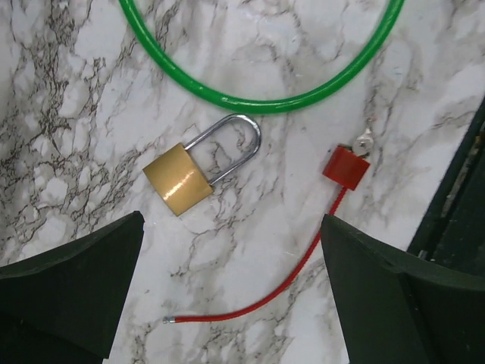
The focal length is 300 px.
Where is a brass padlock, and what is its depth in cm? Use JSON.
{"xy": [180, 183], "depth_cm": 27.9}
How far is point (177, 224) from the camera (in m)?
0.303
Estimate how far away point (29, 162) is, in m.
0.292
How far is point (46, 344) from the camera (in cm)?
7.8
